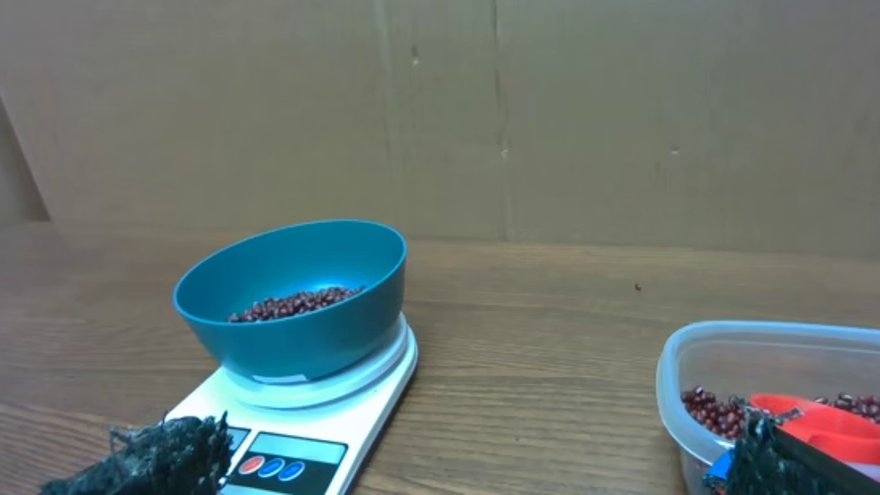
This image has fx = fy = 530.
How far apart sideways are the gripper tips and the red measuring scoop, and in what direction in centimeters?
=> 18.6 centimetres right
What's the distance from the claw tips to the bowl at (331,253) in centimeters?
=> 39.3 centimetres
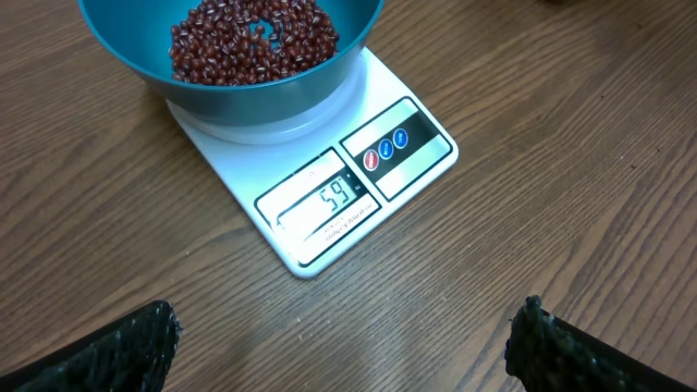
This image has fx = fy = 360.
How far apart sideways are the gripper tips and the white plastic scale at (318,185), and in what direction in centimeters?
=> 2.1 centimetres left
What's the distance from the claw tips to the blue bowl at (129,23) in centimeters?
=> 22.3 centimetres
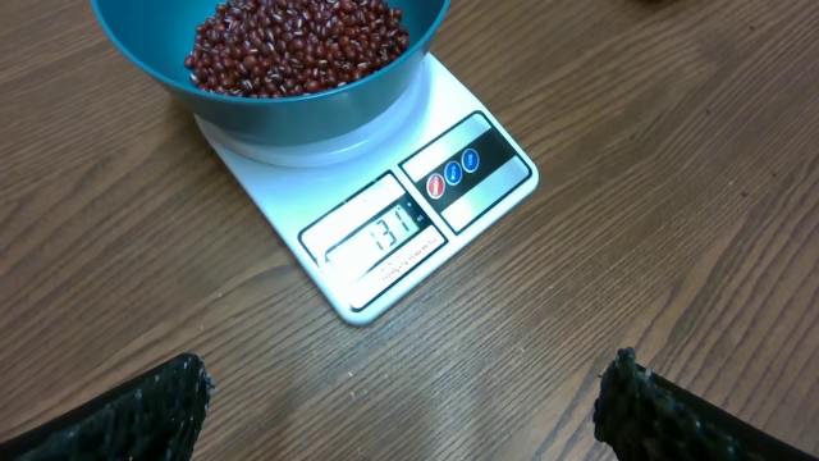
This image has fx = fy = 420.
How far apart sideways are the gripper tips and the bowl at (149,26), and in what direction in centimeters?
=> 13.3 centimetres left
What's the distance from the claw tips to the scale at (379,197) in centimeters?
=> 15.8 centimetres
